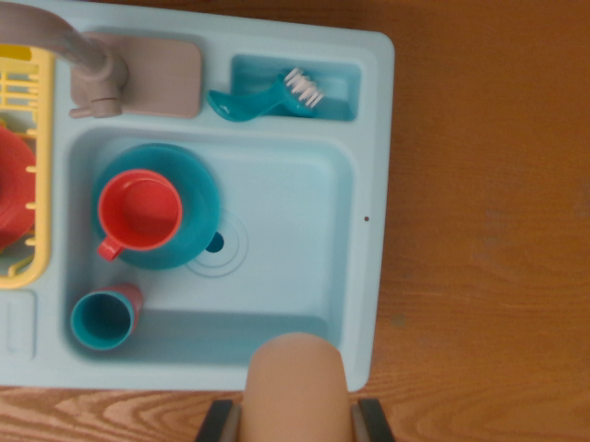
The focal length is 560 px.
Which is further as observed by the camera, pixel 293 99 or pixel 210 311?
pixel 210 311

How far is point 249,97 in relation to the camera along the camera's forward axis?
40.0cm

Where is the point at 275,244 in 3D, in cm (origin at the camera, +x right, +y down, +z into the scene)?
(-1.6, 2.0, 46.9)

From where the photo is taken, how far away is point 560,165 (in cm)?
52.0

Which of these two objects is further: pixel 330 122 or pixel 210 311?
pixel 210 311

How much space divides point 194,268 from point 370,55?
21.7 cm

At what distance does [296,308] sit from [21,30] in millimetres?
301

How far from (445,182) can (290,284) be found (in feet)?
0.559

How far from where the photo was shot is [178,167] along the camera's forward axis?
44.7cm

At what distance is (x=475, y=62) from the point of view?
1.646ft

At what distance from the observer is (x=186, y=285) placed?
1.526ft

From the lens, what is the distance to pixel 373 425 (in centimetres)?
12.8

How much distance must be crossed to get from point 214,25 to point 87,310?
0.728ft

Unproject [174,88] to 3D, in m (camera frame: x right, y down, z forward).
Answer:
(-0.079, -0.088, 0.375)

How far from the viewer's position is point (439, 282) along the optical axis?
1.712 feet

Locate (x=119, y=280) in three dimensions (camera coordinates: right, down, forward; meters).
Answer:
(-0.141, 0.048, 0.457)

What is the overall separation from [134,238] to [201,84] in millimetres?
129

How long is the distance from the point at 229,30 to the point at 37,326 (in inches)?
9.63

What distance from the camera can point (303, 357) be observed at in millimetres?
158

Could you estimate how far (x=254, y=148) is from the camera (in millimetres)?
451

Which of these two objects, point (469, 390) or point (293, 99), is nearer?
point (293, 99)

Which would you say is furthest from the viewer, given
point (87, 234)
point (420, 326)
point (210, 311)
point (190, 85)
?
point (420, 326)

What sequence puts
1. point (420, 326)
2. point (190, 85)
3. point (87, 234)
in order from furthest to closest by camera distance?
point (420, 326), point (87, 234), point (190, 85)
